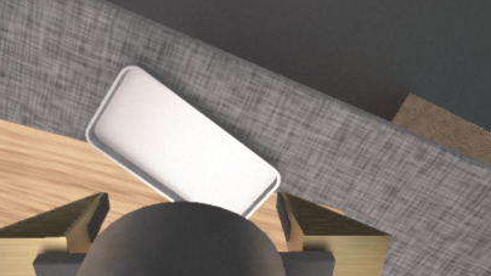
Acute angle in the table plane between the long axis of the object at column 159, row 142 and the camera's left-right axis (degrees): 38 deg
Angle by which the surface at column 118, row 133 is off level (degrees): 0 deg
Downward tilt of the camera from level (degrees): 71 deg
